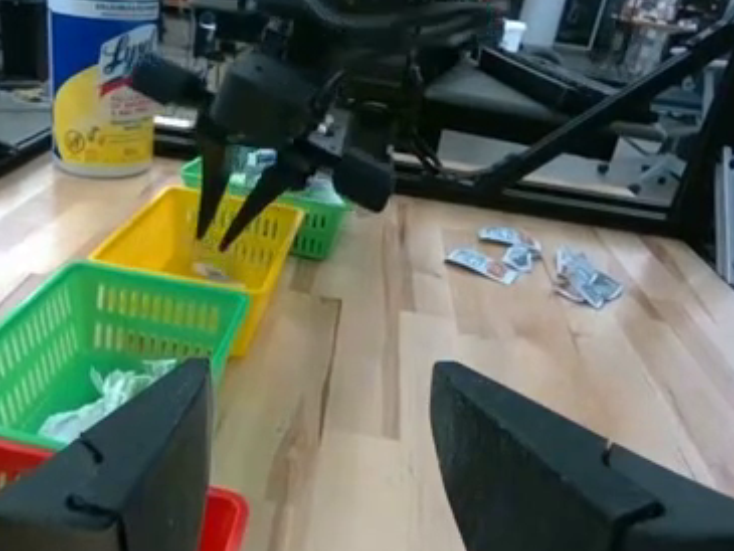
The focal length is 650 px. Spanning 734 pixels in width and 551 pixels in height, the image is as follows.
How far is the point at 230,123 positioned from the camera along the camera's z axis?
1.268ft

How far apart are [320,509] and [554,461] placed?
28.4 centimetres

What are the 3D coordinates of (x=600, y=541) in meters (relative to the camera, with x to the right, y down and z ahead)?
(0.022, 0.026, 0.067)

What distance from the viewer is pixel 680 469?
427 millimetres

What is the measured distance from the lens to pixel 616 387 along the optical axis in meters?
0.49

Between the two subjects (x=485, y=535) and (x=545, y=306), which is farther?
(x=545, y=306)

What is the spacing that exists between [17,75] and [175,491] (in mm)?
3738

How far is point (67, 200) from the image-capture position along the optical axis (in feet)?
2.00

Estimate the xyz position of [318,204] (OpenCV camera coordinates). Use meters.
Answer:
(-0.045, -0.063, 0.576)

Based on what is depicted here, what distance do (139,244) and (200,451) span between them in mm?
403

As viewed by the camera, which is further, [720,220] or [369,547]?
[720,220]

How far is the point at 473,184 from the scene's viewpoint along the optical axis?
2.611ft

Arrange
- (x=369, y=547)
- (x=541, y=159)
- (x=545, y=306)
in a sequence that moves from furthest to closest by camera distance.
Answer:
(x=541, y=159) > (x=545, y=306) > (x=369, y=547)

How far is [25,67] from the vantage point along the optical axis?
10.380ft

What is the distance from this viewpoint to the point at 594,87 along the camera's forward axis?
949 mm

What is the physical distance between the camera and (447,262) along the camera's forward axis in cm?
62.8

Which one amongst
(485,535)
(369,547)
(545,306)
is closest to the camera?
(485,535)

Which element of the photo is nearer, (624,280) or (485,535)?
(485,535)

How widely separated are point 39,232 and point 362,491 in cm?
37.8

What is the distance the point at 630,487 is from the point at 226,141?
38.1 centimetres

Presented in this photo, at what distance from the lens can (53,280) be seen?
0.34 meters

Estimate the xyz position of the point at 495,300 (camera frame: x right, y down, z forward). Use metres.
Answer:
(0.106, 0.021, 0.579)
